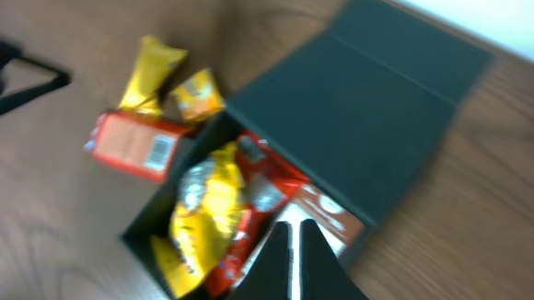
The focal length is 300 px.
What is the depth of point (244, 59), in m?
0.431
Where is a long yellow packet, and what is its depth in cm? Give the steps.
Pixel: (209, 208)
Edge pixels: (192, 276), (225, 144)
Size in pixels = √((225 − 192)² + (276 − 144)²) = 136 px
Physical size ≈ 14.7 cm
Distance = focal length × physical size / size in pixels = 300 × 14.7 / 136 = 32.4 cm
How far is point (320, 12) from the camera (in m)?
0.421
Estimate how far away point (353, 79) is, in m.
0.359
